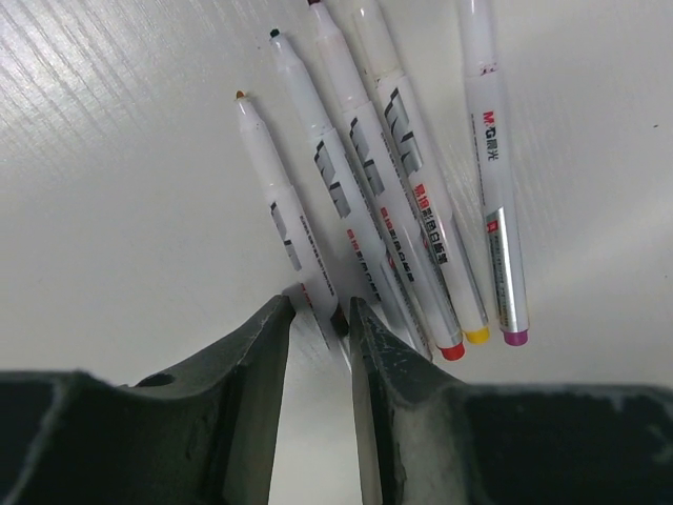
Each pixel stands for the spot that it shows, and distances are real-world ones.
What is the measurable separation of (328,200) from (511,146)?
62 mm

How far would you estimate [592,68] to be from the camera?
127mm

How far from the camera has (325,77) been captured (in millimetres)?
120

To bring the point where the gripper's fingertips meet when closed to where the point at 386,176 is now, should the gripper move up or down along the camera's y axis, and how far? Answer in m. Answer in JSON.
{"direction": "up", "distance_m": 0.043}

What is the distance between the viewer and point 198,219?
0.134 metres

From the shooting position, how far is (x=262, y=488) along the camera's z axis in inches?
3.81

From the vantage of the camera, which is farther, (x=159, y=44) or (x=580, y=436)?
(x=159, y=44)

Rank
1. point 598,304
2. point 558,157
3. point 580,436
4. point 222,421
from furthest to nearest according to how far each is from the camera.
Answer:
point 598,304 > point 558,157 > point 222,421 > point 580,436

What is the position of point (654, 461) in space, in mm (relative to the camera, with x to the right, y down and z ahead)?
(24, 15, 30)

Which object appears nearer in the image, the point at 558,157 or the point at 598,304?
the point at 558,157

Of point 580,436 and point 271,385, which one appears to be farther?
point 271,385

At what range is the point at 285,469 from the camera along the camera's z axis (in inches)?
7.08

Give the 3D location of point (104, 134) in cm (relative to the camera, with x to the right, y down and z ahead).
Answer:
(-6.9, -3.6, 12.1)

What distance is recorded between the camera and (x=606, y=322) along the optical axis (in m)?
0.165

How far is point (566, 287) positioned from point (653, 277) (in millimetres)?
36

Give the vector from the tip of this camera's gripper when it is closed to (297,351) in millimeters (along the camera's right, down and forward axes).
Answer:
(-16, 18, 8)

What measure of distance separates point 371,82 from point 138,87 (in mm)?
68

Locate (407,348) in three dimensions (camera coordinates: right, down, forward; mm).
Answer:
(17, 22, 95)

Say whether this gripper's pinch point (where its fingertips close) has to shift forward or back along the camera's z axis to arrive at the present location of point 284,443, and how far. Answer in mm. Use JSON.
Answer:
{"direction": "forward", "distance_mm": 25}

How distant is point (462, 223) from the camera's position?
14.4 centimetres

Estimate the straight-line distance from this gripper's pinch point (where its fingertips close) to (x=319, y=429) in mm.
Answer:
60

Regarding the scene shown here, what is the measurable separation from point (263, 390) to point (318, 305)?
0.056 metres

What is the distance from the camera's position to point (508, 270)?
14.5 centimetres

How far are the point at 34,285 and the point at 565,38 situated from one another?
18.8 centimetres

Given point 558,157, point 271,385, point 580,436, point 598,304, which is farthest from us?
point 598,304

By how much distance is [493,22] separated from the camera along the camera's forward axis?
0.119 meters

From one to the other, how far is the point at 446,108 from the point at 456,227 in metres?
0.039
